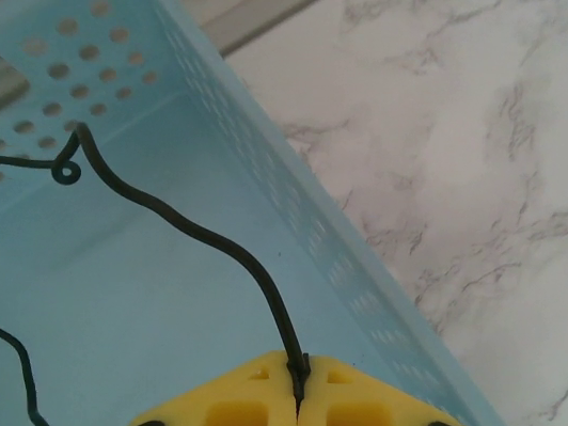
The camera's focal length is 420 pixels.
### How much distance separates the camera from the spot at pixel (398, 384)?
approximately 18.6 centimeters

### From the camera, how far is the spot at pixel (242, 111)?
approximately 14.0 centimeters

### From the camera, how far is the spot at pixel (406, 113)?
approximately 21.9 centimeters

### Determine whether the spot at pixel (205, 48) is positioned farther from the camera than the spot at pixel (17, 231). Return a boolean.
false

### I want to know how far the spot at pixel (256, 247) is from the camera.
approximately 20.5 centimeters

